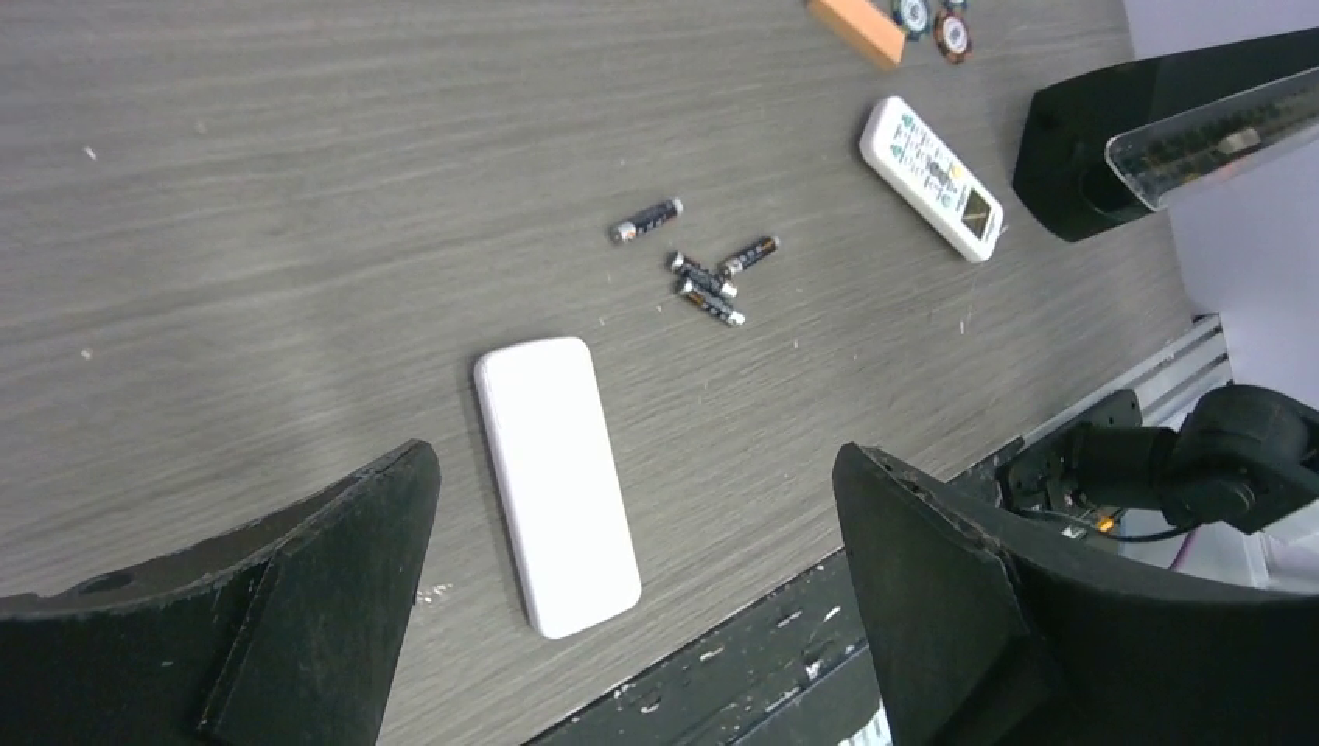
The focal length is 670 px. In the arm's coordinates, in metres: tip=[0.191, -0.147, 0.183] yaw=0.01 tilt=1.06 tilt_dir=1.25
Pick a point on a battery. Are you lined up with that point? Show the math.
Battery: pixel (666, 210)
Going straight down, the gripper lands at: (456, 449)
Error right in the picture ≈ 0.102 m
Error up in the picture ≈ 0.124 m
Picture right, in the arm's axes = (cos(yaw), sin(yaw)) = (cos(0.01), sin(0.01)) = (1.000, 0.010)
Picture up, in the arm's axes = (-sin(yaw), cos(yaw)) = (-0.010, 1.000)
Move = error right × picture right + error up × picture up = 0.102 × (1.000, 0.010) + 0.124 × (-0.010, 1.000) = (0.101, 0.125) m
New position = tip + move = (0.191, -0.147) + (0.101, 0.125) = (0.292, -0.022) m
Length of the move = √(0.101² + 0.125²) = 0.161 m
Lined up (within 0.02 m)? 0.161 ≥ 0.02, so no
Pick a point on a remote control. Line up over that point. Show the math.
Remote control: pixel (904, 151)
Going straight down, the gripper lands at: (456, 449)
Error right in the picture ≈ 0.271 m
Error up in the picture ≈ 0.189 m
Picture right, in the arm's axes = (cos(yaw), sin(yaw)) = (cos(0.01), sin(0.01)) = (1.000, 0.010)
Picture up, in the arm's axes = (-sin(yaw), cos(yaw)) = (-0.010, 1.000)
Move = error right × picture right + error up × picture up = 0.271 × (1.000, 0.010) + 0.189 × (-0.010, 1.000) = (0.269, 0.192) m
New position = tip + move = (0.191, -0.147) + (0.269, 0.192) = (0.460, 0.045) m
Length of the move = √(0.269² + 0.192²) = 0.330 m
Lined up before the move (within 0.02 m)? 0.330 ≥ 0.02, so no
